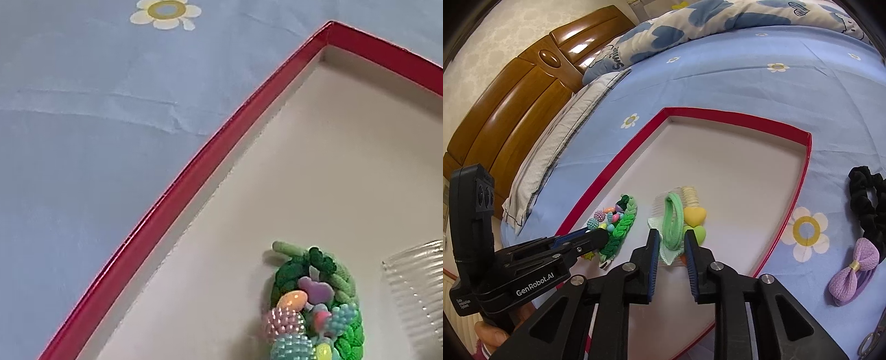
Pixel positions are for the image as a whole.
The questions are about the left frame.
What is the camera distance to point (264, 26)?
263 millimetres

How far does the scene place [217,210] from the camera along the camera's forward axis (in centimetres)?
17.6

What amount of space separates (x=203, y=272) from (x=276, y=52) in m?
0.15

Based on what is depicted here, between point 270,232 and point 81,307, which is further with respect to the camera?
point 270,232

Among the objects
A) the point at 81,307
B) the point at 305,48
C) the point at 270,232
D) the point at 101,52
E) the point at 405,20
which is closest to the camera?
the point at 81,307

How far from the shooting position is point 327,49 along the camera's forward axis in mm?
245

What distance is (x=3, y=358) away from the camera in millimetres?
133

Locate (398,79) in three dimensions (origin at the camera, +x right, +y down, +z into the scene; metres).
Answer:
(0.102, -0.064, 0.234)

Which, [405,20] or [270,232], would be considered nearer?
[270,232]

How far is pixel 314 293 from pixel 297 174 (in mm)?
69

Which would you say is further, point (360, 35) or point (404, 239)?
point (360, 35)

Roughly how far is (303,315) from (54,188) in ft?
0.40

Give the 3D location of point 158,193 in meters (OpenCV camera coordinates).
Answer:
(-0.027, 0.005, 0.180)

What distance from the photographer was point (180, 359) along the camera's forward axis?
5.34 inches

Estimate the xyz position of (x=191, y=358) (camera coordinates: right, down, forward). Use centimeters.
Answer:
(-1.2, 6.0, 13.6)

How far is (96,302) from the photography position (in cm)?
12.5

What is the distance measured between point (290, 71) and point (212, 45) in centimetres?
6.0

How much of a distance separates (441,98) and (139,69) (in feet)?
0.57

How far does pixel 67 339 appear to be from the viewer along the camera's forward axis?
115mm

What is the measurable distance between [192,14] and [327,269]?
0.20 m

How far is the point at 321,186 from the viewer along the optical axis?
188 millimetres

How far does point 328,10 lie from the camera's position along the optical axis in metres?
0.28

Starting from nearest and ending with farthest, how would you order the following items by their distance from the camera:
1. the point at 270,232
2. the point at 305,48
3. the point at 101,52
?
the point at 270,232 < the point at 305,48 < the point at 101,52
